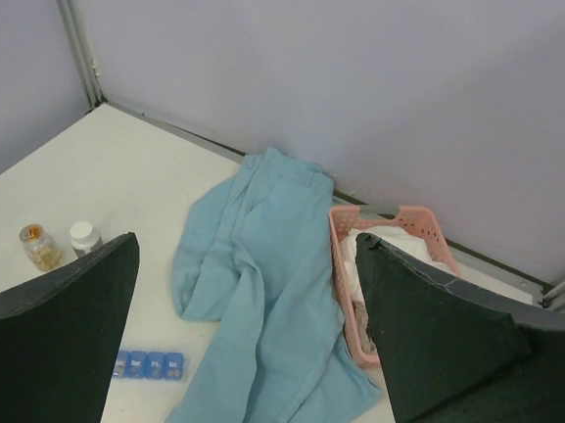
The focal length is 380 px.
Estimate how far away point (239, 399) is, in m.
0.550
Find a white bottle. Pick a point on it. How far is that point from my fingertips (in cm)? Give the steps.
Where the fingertips would meet: at (246, 240), depth ≈ 14.9 cm
White bottle: at (85, 235), depth ≈ 66.0 cm
Forward = object depth − fingertip depth = 66.0 − 14.9 = 51.1 cm
Right of the fingertips ≈ -28.5 cm
Down from the fingertips ≈ 5.0 cm
Distance = √(forward² + right² + down²) = √(51.1² + (-28.5)² + 5.0²) = 58.7 cm
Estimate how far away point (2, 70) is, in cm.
82.7
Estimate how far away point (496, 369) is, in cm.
6.6
